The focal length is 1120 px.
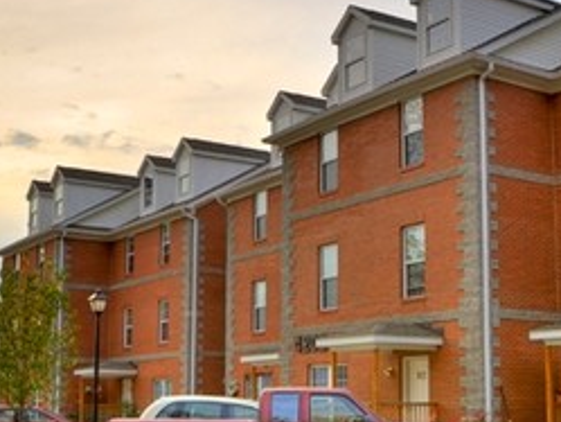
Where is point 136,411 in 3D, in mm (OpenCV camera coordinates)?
(-5508, 7678, 43034)

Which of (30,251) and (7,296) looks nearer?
(7,296)

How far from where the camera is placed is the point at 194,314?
41009 millimetres

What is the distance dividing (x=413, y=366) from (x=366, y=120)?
640 cm

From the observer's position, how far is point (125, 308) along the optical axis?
4666 cm

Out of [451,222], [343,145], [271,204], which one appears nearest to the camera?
[451,222]

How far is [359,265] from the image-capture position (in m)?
28.0

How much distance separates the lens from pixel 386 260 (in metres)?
26.9

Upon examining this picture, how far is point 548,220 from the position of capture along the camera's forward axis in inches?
990

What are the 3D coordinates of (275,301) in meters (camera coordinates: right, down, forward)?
(-0.14, 2.86, 35.51)

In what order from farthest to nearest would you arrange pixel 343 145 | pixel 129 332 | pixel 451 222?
pixel 129 332 > pixel 343 145 > pixel 451 222

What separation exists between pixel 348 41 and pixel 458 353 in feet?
31.8

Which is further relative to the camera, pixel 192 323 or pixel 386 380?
pixel 192 323

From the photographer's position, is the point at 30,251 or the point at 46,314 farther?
the point at 30,251

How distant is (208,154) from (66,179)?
31.9ft

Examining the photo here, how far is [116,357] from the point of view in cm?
4690

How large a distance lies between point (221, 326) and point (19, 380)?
14249 millimetres

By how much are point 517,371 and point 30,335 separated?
40.0 ft

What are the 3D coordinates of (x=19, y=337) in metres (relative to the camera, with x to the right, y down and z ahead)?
(-6.51, 3.15, 28.22)

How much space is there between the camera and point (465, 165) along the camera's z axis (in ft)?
80.3

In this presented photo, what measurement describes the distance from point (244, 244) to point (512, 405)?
15.9 m

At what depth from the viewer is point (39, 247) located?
166 ft

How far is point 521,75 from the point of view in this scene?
2492 cm
